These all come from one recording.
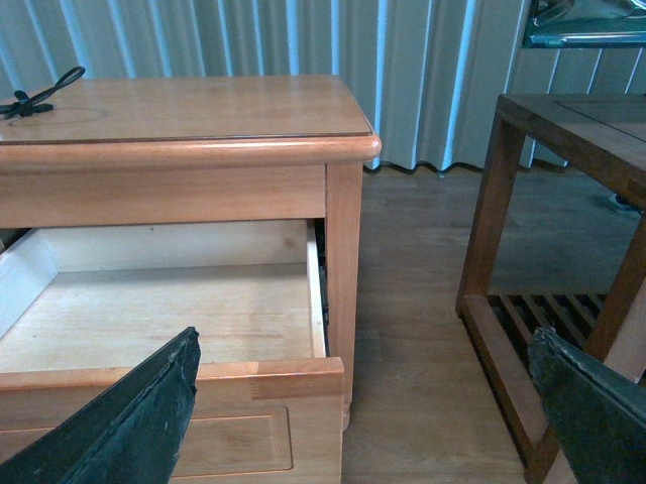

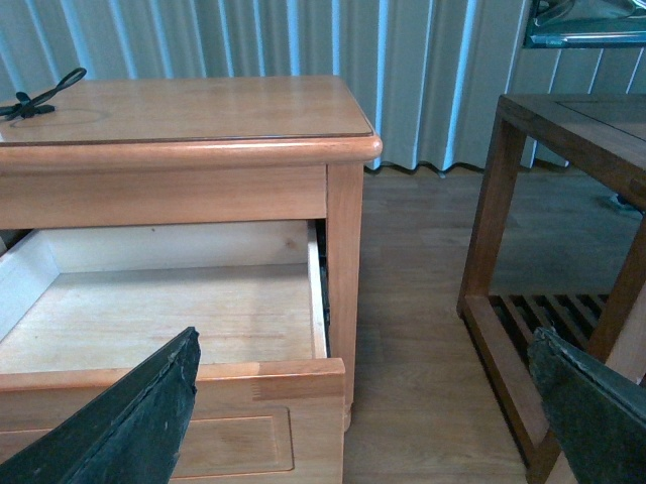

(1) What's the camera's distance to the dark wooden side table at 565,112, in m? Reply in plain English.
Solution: 0.562 meters or so.
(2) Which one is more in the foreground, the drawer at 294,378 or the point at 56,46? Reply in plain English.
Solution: The drawer at 294,378, it seems.
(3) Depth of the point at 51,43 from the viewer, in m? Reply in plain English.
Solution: About 1.318 meters from the camera.
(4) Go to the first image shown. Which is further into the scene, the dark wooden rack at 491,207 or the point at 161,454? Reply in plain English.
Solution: The dark wooden rack at 491,207, it's more distant.
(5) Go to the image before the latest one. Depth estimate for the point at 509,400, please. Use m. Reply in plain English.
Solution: It's about 0.653 meters away.
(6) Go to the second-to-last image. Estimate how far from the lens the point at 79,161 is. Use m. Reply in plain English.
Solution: It's 0.374 meters away.
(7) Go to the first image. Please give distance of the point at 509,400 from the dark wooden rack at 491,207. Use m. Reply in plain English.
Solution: approx 0.346 meters
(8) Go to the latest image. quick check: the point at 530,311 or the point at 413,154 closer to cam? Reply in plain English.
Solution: The closer one is the point at 530,311.
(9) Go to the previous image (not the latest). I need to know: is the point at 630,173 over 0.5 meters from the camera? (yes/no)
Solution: no
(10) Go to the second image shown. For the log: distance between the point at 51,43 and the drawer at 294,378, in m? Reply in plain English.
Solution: roughly 1.574 meters
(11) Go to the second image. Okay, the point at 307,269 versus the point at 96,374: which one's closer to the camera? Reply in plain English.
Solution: The point at 96,374 is nearer the lens.
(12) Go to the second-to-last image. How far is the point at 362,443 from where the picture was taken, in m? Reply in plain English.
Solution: About 0.642 meters from the camera.
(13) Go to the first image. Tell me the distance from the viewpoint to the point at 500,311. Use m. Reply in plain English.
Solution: I'd estimate 0.866 meters.
